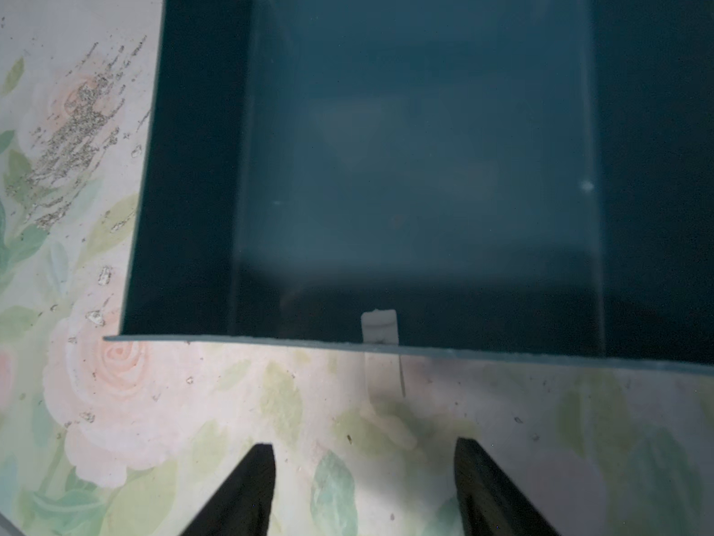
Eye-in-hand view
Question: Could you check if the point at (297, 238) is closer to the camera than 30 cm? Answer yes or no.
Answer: yes

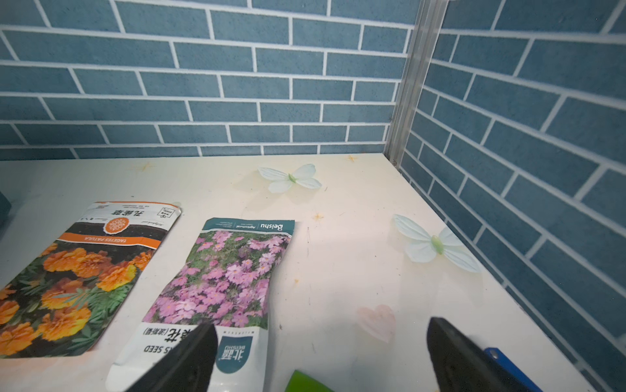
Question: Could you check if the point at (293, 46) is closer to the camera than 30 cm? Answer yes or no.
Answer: no

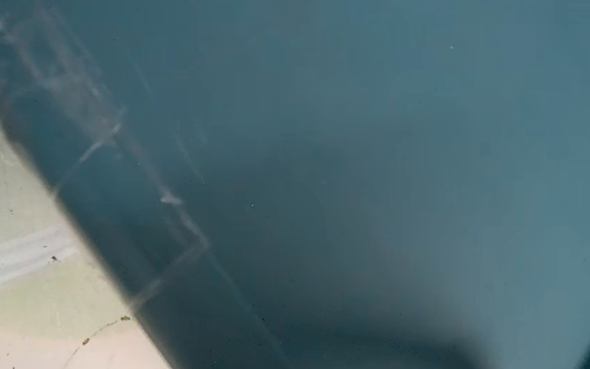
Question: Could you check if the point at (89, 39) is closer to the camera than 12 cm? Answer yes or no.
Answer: yes

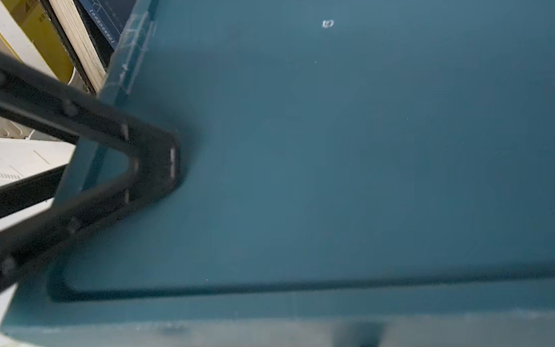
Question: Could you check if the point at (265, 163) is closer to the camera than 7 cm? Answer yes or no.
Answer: no

